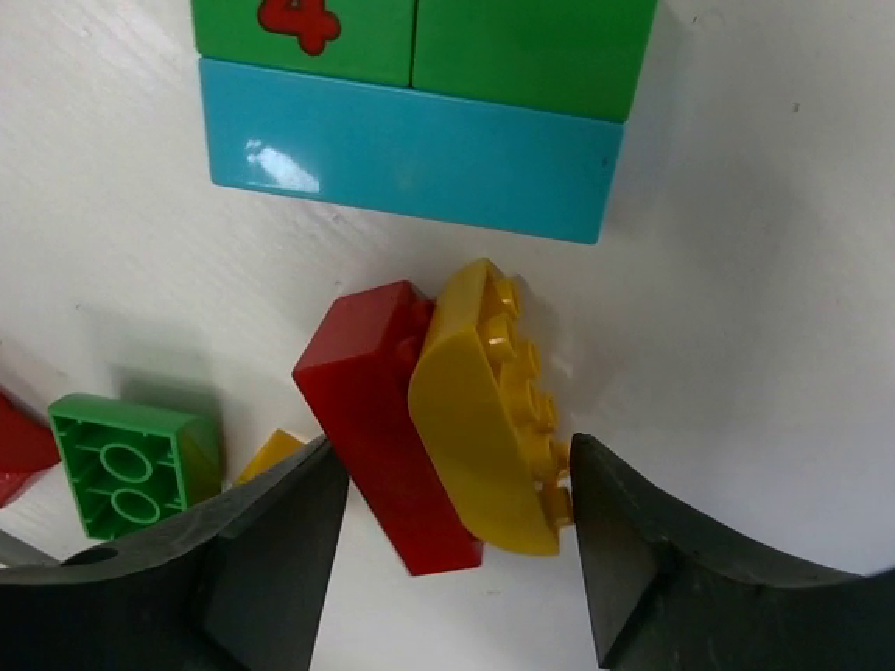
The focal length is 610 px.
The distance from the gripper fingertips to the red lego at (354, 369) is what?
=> Approx. 4 cm.
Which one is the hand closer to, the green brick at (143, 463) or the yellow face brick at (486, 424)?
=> The yellow face brick.
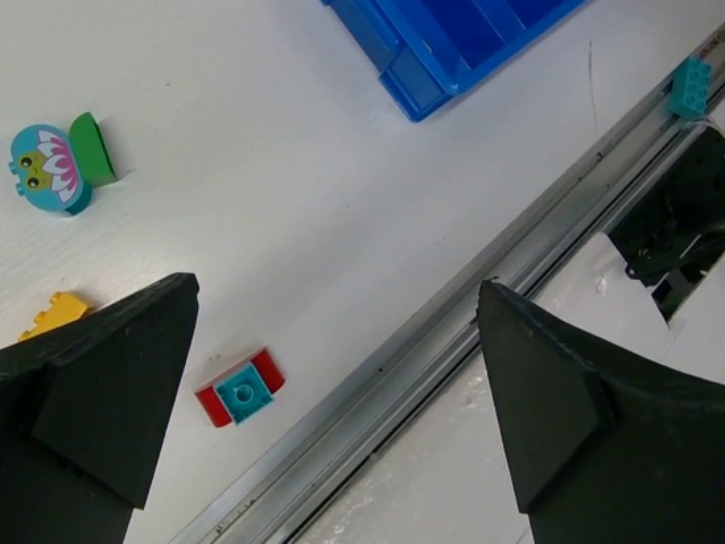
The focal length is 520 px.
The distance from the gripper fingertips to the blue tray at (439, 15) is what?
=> Approx. 41 cm.
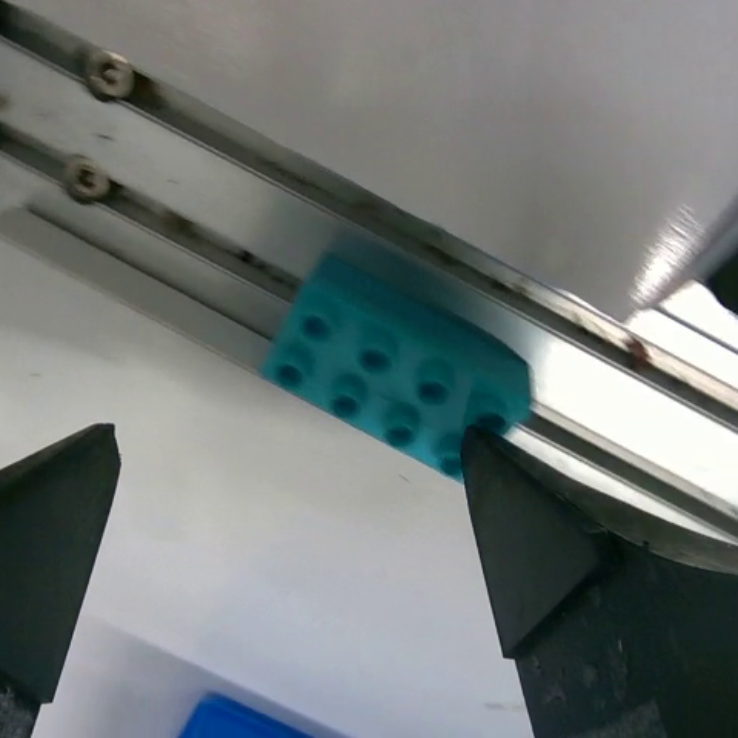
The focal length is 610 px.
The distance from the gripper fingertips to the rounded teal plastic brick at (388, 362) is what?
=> Approx. 3 cm.
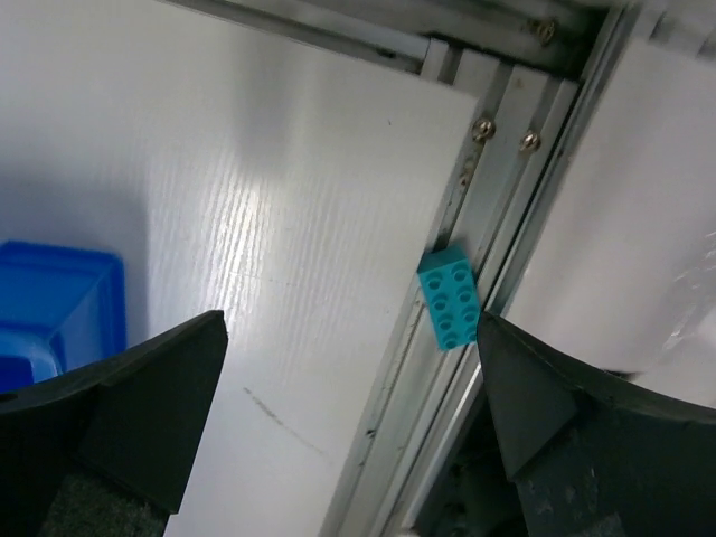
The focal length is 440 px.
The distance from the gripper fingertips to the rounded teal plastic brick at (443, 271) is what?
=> Approx. 13 cm.
